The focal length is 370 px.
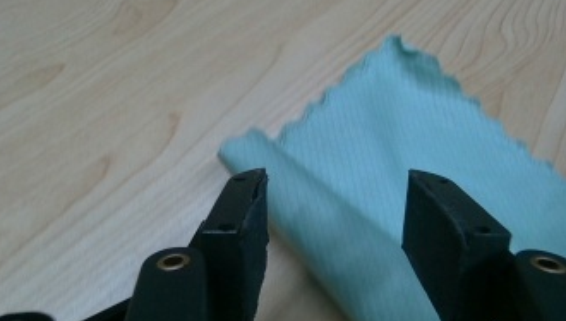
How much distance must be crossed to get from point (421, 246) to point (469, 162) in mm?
92

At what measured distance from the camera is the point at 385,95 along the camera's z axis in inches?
6.78

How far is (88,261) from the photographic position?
0.440 feet

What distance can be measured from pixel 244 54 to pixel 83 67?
0.07 m

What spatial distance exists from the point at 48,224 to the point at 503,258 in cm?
14.8

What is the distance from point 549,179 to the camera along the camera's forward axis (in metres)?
0.15

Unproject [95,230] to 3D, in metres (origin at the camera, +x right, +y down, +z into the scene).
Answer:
(-0.070, 0.026, 0.140)

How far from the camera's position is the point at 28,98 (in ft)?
0.56

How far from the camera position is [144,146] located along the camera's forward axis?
0.522 feet

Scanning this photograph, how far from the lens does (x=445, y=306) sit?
0.237 ft

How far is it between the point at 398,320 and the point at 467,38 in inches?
6.54

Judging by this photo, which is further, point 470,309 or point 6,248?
point 6,248

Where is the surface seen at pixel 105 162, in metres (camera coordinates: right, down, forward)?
(-0.072, 0.001, 0.155)

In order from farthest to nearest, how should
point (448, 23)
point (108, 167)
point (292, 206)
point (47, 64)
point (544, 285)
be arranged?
point (448, 23), point (47, 64), point (108, 167), point (292, 206), point (544, 285)

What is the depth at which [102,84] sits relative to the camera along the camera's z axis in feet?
0.57

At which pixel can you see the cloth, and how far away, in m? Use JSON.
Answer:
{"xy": [374, 177], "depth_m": 0.148}

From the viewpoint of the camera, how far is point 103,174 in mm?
152

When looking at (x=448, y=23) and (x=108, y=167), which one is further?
(x=448, y=23)
